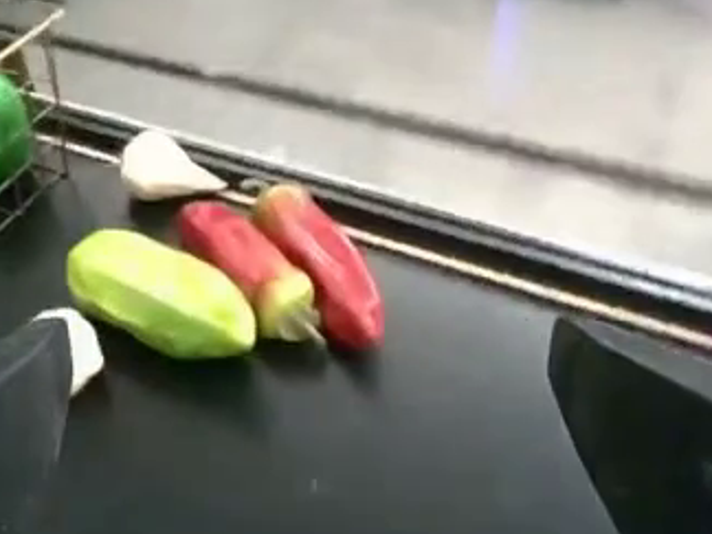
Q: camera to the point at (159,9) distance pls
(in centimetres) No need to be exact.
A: I'd say 256 centimetres.
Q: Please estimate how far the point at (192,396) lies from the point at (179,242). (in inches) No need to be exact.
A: About 5 inches apart.
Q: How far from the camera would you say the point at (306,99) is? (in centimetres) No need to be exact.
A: Maybe 212 centimetres.
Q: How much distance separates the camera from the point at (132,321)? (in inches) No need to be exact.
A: I'd say 14 inches.
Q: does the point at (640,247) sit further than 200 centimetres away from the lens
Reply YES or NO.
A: NO
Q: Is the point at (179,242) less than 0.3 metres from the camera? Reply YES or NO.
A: NO
